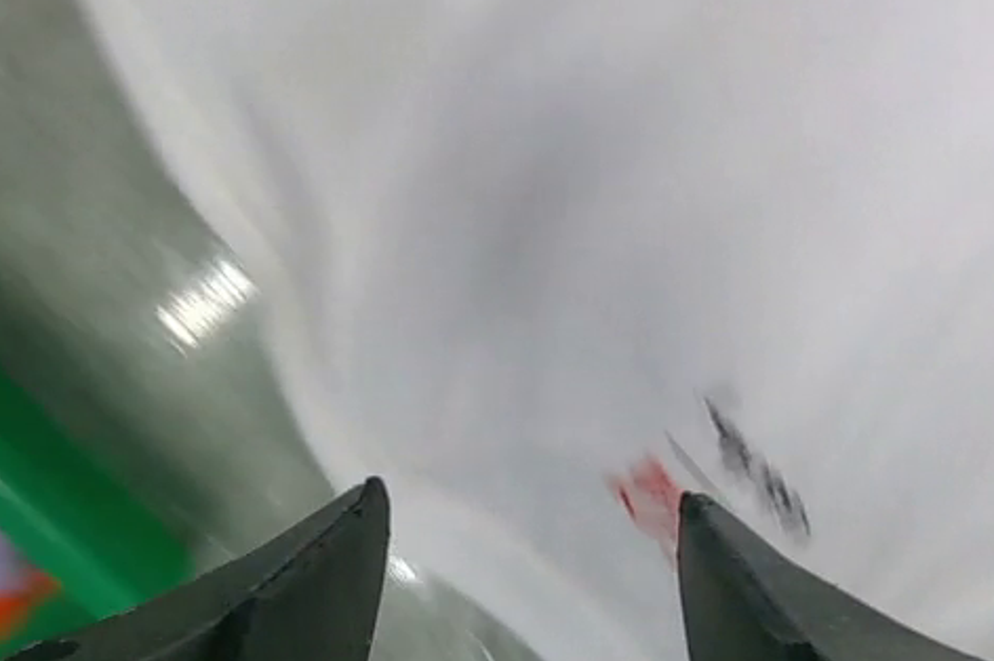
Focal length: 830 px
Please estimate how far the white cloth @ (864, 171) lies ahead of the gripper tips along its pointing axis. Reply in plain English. Around 5.8 in forward.
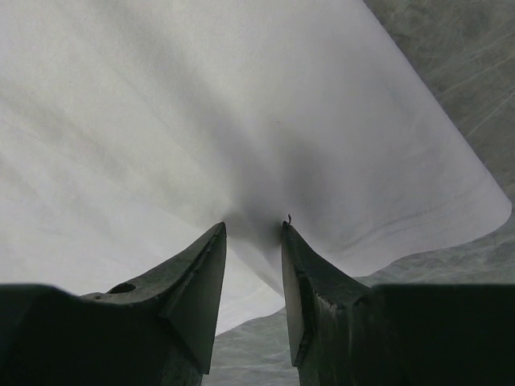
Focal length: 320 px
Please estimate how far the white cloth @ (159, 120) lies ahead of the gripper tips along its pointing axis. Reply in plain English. Around 0.7 in forward.
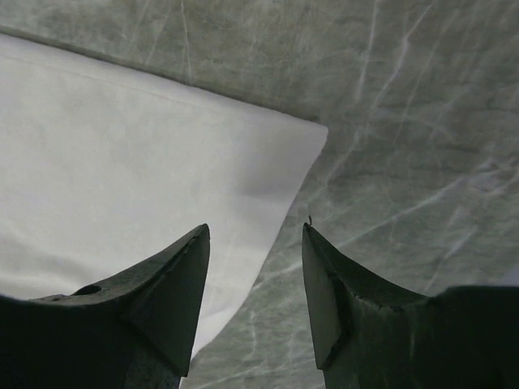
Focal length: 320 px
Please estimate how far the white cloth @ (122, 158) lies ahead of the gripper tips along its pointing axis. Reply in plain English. Around 1.2 in forward.
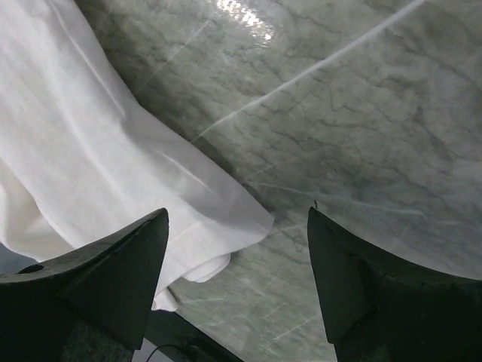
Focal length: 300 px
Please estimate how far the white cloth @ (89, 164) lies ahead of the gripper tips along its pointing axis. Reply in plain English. Around 1.2 in forward.
